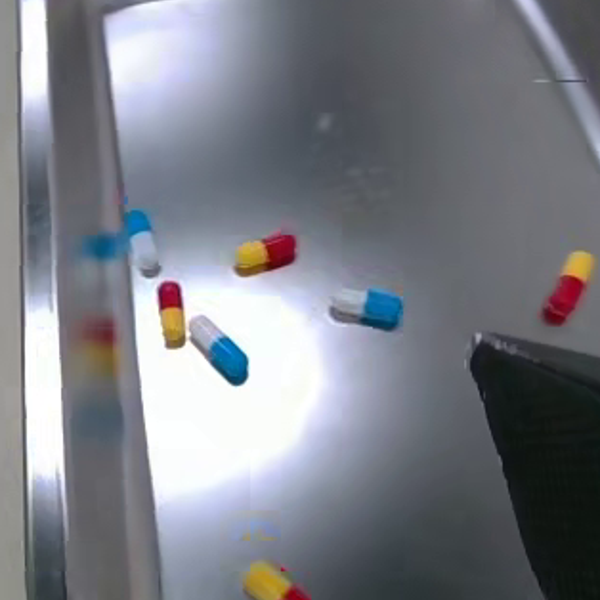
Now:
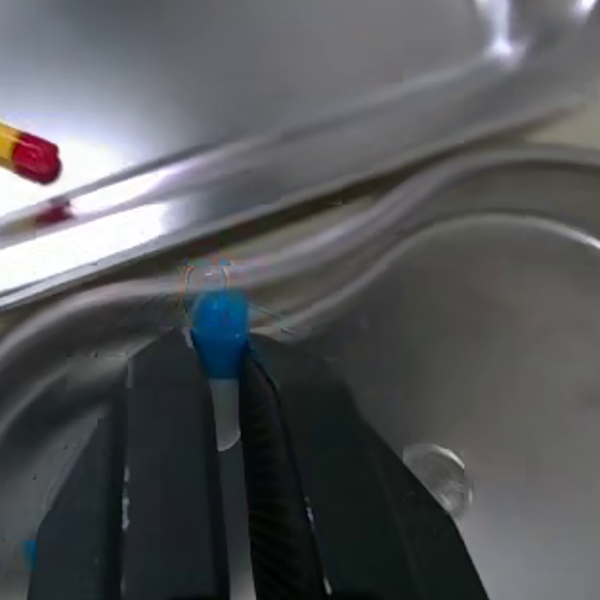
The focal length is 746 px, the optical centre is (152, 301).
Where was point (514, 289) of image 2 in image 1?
out of view
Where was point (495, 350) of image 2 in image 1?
out of view
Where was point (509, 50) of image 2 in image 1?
out of view
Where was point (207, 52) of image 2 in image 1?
[483, 527]
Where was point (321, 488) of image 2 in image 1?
on the gripper
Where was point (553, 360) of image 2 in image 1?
out of view
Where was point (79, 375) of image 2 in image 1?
out of view
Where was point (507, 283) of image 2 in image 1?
out of view
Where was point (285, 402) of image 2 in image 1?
on the gripper
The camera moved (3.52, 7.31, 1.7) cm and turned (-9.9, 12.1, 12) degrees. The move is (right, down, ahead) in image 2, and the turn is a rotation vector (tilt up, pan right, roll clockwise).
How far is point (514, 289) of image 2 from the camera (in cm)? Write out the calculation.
Same point in image 1: out of view, so can't triangulate
Depth by eye ≈ 16.5 cm
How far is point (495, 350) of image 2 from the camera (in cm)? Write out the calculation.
Same point in image 1: out of view, so can't triangulate
Depth by eye ≈ 16.1 cm
